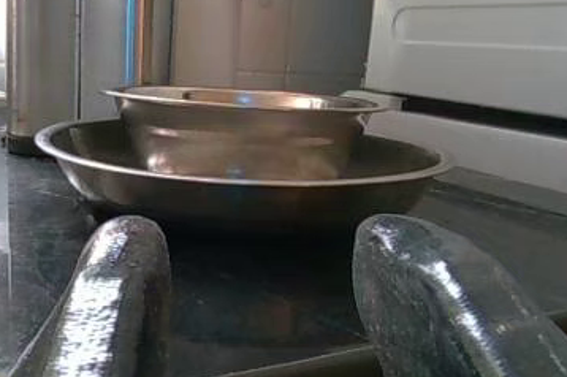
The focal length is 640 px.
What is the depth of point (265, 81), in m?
0.757
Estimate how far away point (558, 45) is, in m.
0.464
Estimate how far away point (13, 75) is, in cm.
42.4
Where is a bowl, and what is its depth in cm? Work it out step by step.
Location: (235, 133)
Opposite edges: (127, 128), (353, 139)
Apparent size = sqrt((353 - 127)^2 + (139 - 128)^2) = 226 px
Physical size ≈ 11.3 cm
Distance from the camera = focal length * physical size / apparent size = 640 * 11.3 / 226 = 32.0 cm
